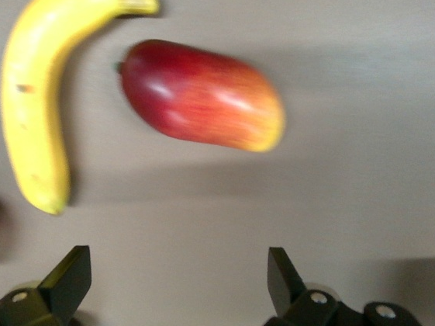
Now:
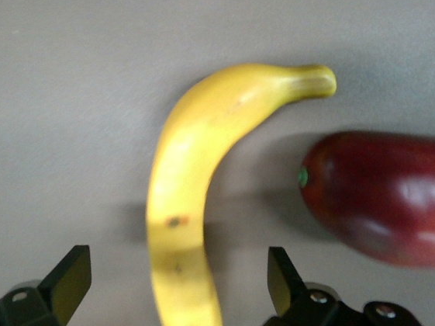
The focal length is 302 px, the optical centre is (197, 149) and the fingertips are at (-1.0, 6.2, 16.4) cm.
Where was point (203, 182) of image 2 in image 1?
[47, 63]
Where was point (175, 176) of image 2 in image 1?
[23, 53]
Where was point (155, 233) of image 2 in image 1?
[8, 95]
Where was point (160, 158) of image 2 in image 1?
[11, 38]
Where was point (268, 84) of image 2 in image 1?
out of view
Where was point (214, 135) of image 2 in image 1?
[56, 27]
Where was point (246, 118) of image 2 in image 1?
[82, 18]
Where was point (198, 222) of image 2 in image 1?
[40, 93]
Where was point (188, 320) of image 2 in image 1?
[33, 170]
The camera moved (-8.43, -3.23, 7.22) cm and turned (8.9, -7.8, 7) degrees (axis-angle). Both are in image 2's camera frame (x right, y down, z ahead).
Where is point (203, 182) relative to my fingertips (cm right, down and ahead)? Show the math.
In image 1: (47, 63)
Lens distortion: small
Corrected for the turn = (47, 63) rotated by (-8.9, 7.8, -7) degrees = (93, 130)
Disparity in x = 93 - 203 = -110 px
Pixels from centre = 93 - 197 = -104 px
Depth = (focal length · move right - pixels from centre · move ahead) / disparity = (302 · (-8.43) - (-104) · 7.22) / (-110) = (-2545.86 - (-750.88)) / (-110) = -1794.98 / (-110) = 16.3 cm
Right of the camera = (x - centre x) · depth / focal length = (203 - 197) · 16.3 / 302 = 0.3 cm
Down from the camera = (y - centre y) · depth / focal length = (182 - 149) · 16.3 / 302 = 1.8 cm
Offset = (right, down, depth) - fingertips = (0.3, 1.8, 16.3) - (-1.0, 6.2, 16.4) = (1.3, -4.4, -0.1) cm
Between the fingers? no
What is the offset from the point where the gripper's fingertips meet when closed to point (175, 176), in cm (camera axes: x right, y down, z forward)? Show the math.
In image 1: (23, 53)
Lens distortion: small
Corrected for the turn = (23, 53) rotated by (-8.9, 7.8, -7) degrees = (72, 124)
Disparity in x = 72 - 175 = -103 px
Pixels from centre = 72 - 197 = -125 px
Depth = (focal length · move right - pixels from centre · move ahead) / disparity = (302 · (-8.43) - (-125) · 7.22) / (-103) = (-2545.86 - (-902.5)) / (-103) = -1643.36 / (-103) = 16.0 cm
Right of the camera = (x - centre x) · depth / focal length = (175 - 197) · 16.0 / 302 = -1.2 cm
Down from the camera = (y - centre y) · depth / focal length = (176 - 149) · 16.0 / 302 = 1.4 cm
Offset = (right, down, depth) - fingertips = (-1.2, 1.4, 16.0) - (-1.0, 6.2, 16.4) = (-0.2, -4.8, -0.4) cm
Between the fingers? no
